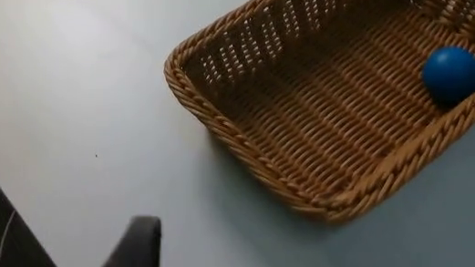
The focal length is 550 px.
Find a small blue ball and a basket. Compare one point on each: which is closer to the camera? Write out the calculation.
Small blue ball: at (449, 68), depth ≈ 45.4 cm
Basket: at (304, 78), depth ≈ 50.5 cm
Comparison: 45.4 < 50.5
Closer: small blue ball
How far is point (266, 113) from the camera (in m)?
0.48
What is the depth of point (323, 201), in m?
0.36
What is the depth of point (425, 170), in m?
0.45
